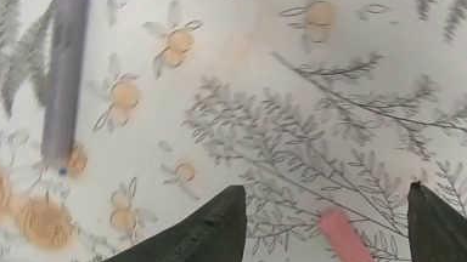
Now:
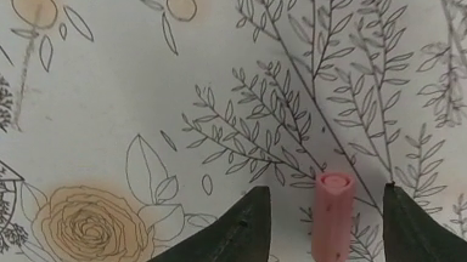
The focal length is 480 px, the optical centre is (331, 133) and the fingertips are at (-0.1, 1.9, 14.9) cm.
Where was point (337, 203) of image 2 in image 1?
[338, 230]
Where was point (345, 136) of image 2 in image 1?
[315, 186]
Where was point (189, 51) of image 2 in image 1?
[203, 194]
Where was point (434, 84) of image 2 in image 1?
[338, 122]
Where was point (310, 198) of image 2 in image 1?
[325, 238]
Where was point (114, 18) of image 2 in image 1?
[160, 200]
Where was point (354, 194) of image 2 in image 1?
[348, 219]
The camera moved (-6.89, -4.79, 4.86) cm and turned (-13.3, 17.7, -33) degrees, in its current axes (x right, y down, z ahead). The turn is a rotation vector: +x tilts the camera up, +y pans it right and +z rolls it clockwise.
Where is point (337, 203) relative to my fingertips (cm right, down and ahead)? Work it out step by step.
Same point in image 1: (338, 230)
Lens distortion: small
Without the rotation = (338, 230) rotated by (13.3, -17.7, 33) degrees = (169, 69)
Parallax in x = 169 - 337 = -168 px
Pixels from centre = 169 - 331 = -162 px
Depth = (focal length × move right - pixels from centre × move ahead) / parallax = (480 × (-6.89) - (-162) × 4.86) / (-168) = (-3307.2 - (-787.32)) / (-168) = -2519.88 / (-168) = 15.0 cm
Right of the camera = (x - centre x) × depth / focal length = (337 - 331) × 15.0 / 480 = 0.2 cm
Down from the camera = (y - centre y) × depth / focal length = (203 - 133) × 15.0 / 480 = 2.2 cm
Offset = (right, down, depth) - fingertips = (0.2, 2.2, 15.0) - (-0.1, 1.9, 14.9) = (0.3, 0.3, 0.1) cm
Is that point where the fingertips would close? yes
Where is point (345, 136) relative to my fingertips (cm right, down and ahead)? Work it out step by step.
Same point in image 1: (315, 186)
Lens distortion: small
Without the rotation = (315, 186) rotated by (13.3, -17.7, 33) degrees = (171, 16)
Parallax in x = 171 - 345 = -174 px
Pixels from centre = 171 - 331 = -160 px
Depth = (focal length × move right - pixels from centre × move ahead) / parallax = (480 × (-6.89) - (-160) × 4.86) / (-174) = (-3307.2 - (-777.6)) / (-174) = -2529.6 / (-174) = 14.5 cm
Right of the camera = (x - centre x) × depth / focal length = (345 - 331) × 14.5 / 480 = 0.4 cm
Down from the camera = (y - centre y) × depth / focal length = (136 - 133) × 14.5 / 480 = 0.1 cm
Offset = (right, down, depth) - fingertips = (0.4, 0.1, 14.5) - (-0.1, 1.9, 14.9) = (0.5, -1.8, -0.4) cm
Is that point where the fingertips would close? maybe
